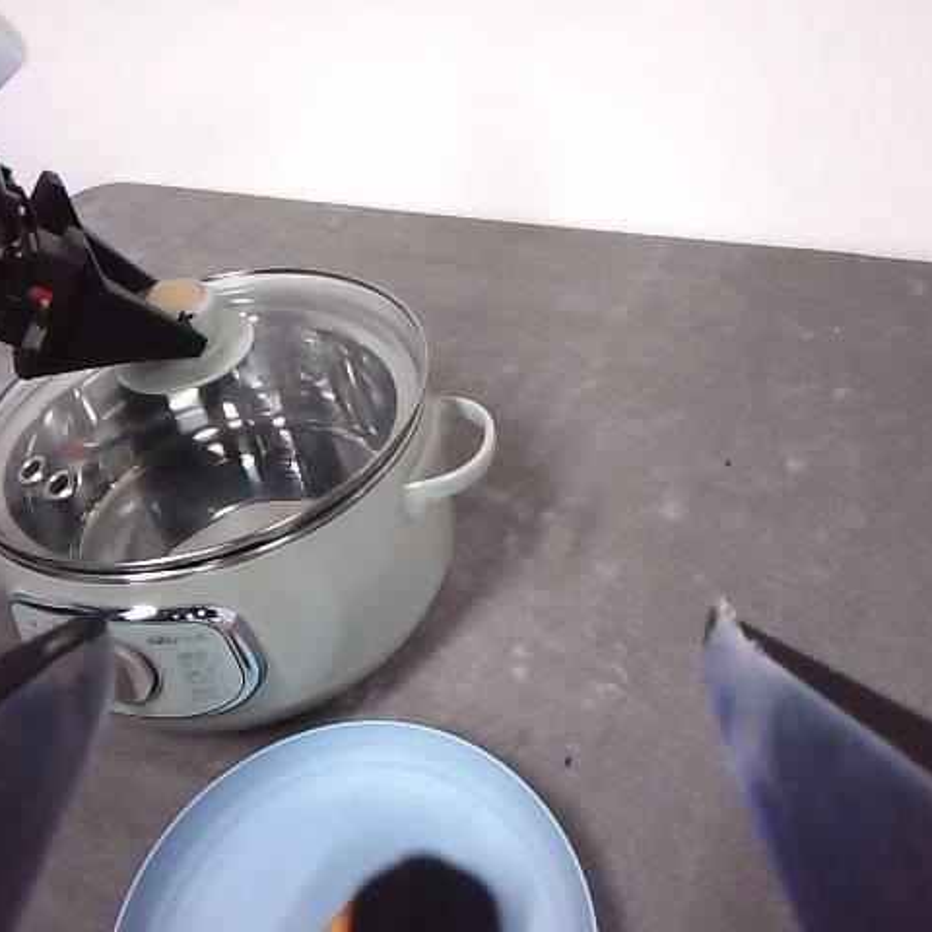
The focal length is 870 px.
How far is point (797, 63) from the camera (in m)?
0.65
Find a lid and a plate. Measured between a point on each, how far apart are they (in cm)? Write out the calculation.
Lid: at (150, 465), depth ≈ 51.4 cm
Plate: at (327, 806), depth ≈ 41.5 cm
Offset across the image ≈ 19.7 cm
Depth offset = 51.4 - 41.5 = 9.9 cm
Total distance = √(offset across the image² + depth offset²) = √(19.7² + 9.9²) = 22.0 cm
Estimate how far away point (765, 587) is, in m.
0.49
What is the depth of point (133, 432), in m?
0.50
